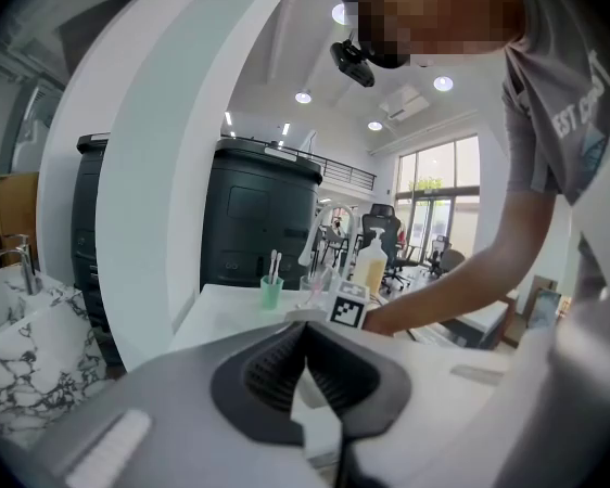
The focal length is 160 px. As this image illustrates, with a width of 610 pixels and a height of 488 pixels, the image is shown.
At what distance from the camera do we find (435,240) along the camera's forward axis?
3728 millimetres

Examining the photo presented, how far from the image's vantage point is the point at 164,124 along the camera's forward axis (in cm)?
23.2

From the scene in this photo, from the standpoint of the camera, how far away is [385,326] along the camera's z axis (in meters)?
0.277

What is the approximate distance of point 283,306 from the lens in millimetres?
523

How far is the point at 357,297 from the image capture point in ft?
0.920

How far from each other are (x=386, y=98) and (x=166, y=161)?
6109 mm

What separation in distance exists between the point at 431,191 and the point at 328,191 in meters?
3.506

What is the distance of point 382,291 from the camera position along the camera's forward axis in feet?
7.398

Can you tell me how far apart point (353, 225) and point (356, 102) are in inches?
233.34

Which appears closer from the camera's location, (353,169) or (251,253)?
(251,253)

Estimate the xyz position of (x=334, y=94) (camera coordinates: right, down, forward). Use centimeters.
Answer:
(95.7, -466.3, 403.9)

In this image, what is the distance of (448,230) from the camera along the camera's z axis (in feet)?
12.782

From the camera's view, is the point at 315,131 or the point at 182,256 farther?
the point at 315,131

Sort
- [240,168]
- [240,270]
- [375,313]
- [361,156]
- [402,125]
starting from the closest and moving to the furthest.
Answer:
[375,313], [240,168], [240,270], [402,125], [361,156]

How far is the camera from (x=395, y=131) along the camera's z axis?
15.109ft

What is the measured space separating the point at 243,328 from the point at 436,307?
440 mm

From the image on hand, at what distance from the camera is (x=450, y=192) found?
3.760 meters

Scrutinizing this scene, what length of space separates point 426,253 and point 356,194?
3282mm

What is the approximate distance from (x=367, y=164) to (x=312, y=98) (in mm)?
3191

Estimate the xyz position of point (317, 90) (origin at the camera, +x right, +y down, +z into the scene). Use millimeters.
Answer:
(409, -4729, 3945)

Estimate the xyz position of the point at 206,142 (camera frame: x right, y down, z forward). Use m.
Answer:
(-0.285, -0.296, 0.389)

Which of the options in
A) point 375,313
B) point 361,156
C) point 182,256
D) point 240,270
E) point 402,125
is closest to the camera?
point 375,313

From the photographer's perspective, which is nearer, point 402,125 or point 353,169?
point 402,125
